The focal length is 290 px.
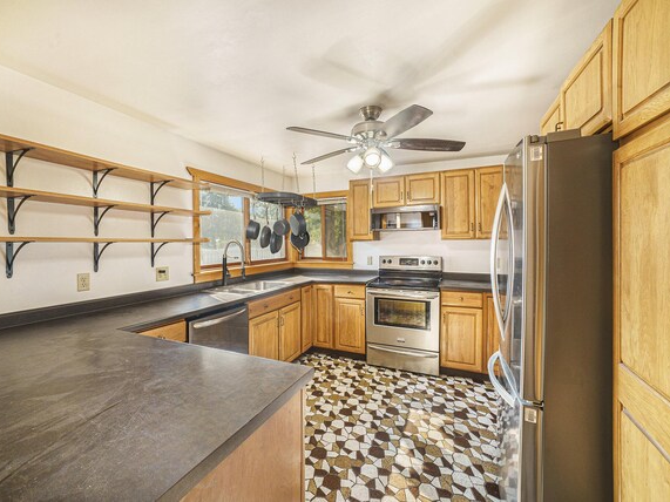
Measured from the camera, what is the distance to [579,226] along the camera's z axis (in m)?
1.12

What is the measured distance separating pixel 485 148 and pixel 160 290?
11.3 feet

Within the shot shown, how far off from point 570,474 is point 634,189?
105 centimetres

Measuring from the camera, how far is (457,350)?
9.63 ft

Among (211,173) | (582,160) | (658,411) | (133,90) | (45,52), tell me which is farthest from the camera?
(211,173)

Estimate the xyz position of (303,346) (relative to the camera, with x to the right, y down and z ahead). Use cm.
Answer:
(-38, 112, 340)

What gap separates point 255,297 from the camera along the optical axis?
2.58 m

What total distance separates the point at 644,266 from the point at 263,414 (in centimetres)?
120

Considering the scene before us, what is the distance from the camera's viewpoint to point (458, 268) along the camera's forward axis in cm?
353

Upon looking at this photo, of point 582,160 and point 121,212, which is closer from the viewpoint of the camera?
point 582,160

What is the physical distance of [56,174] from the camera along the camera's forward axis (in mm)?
1805

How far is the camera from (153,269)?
2.40 m

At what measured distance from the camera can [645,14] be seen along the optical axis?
2.93 ft

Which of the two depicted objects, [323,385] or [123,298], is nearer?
[123,298]

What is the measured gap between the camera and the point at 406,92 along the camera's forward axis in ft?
6.20

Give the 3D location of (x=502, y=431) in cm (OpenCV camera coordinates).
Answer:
(88, 95, 155)

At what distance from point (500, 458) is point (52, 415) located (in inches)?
76.8

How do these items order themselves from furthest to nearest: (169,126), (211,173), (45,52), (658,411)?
(211,173), (169,126), (45,52), (658,411)

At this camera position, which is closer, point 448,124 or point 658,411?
point 658,411

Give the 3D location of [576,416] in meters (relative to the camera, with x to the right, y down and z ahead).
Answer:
(0.91, 0.63, 1.12)

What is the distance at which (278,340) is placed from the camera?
9.68 feet

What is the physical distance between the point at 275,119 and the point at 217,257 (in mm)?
1641

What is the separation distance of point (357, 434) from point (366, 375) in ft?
3.10
